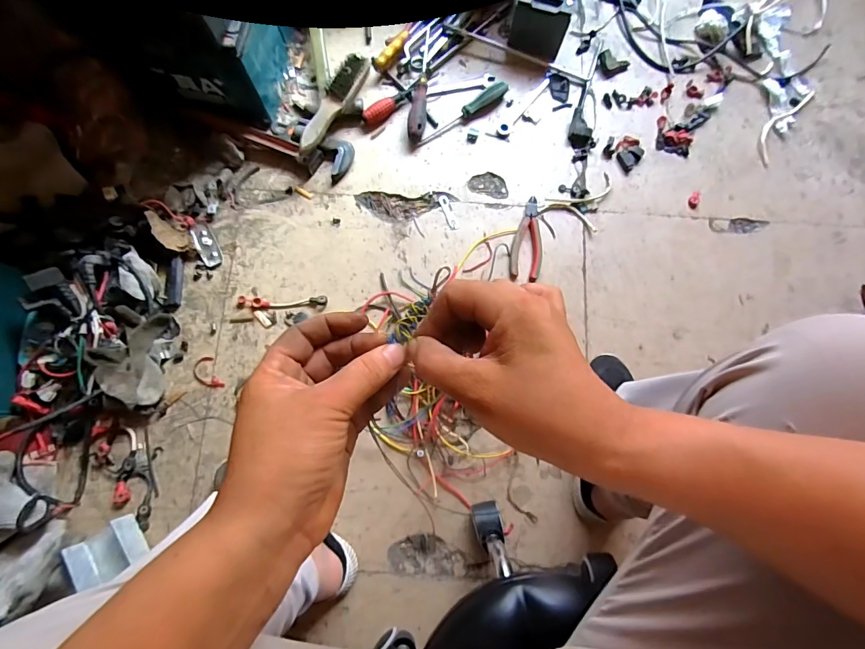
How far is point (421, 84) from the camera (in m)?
0.758
